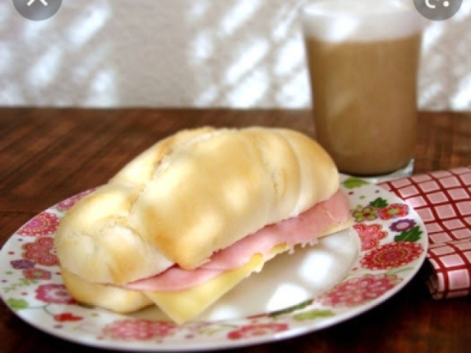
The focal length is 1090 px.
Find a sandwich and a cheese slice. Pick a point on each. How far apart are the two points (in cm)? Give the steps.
Sandwich: at (198, 219), depth ~ 49.3 cm
Cheese slice: at (206, 290), depth ~ 47.8 cm
Offset across the image ~ 3.1 cm
Depth offset = 49.3 - 47.8 = 1.5 cm
Distance = sqrt(offset across the image**2 + depth offset**2) = sqrt(3.1**2 + 1.5**2) = 3.4 cm
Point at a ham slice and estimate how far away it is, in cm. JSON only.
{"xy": [255, 245], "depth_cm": 51.4}
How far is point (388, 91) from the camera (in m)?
0.639
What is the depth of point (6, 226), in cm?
60.3
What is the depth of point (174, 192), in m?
0.501
